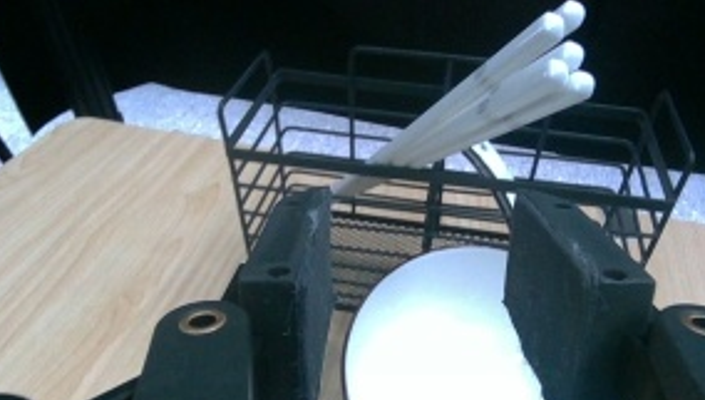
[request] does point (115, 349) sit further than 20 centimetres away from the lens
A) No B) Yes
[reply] B) Yes
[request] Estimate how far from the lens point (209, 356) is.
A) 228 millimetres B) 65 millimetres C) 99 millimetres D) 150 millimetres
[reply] B) 65 millimetres
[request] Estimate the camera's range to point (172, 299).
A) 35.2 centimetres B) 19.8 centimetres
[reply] A) 35.2 centimetres
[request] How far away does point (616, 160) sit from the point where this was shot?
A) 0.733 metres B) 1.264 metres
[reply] B) 1.264 metres
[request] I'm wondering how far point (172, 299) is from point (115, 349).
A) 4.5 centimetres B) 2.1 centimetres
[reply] A) 4.5 centimetres
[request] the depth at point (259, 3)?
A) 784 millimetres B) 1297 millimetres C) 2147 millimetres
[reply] B) 1297 millimetres
